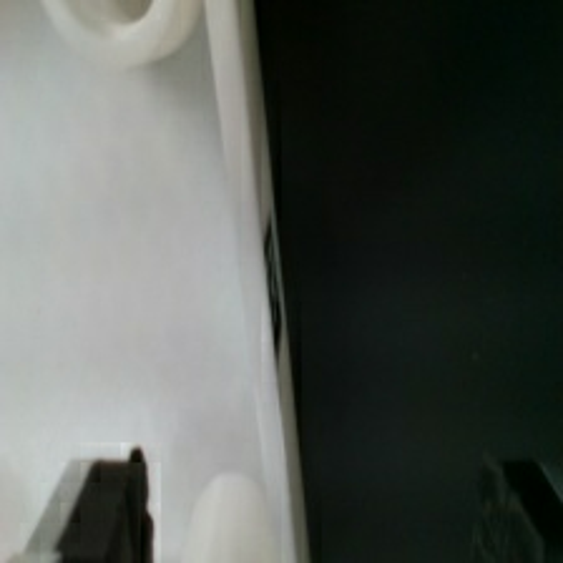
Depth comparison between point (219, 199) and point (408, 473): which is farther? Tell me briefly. point (408, 473)
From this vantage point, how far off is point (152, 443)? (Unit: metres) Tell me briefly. 0.148 m from the camera.
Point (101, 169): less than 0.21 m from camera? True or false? True.
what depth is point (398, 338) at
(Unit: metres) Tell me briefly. Roughly 0.135 m.
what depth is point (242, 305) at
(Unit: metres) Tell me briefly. Roughly 0.134 m.
